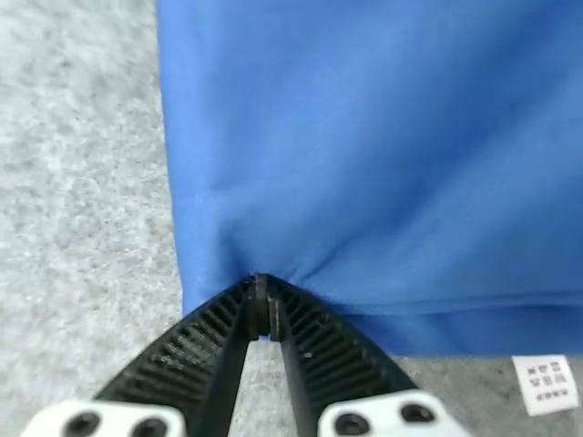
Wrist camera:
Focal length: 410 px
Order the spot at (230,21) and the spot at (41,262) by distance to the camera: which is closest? The spot at (230,21).
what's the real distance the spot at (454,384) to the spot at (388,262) 5.1 cm.
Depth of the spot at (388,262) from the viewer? 12.2 cm.
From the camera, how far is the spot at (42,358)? 13.6 cm.
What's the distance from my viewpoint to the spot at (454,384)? 13.7 cm.
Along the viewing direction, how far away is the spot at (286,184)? 11.8 cm.
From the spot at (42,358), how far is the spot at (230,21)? 12.0 cm.
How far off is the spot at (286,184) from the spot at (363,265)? 3.3 cm.
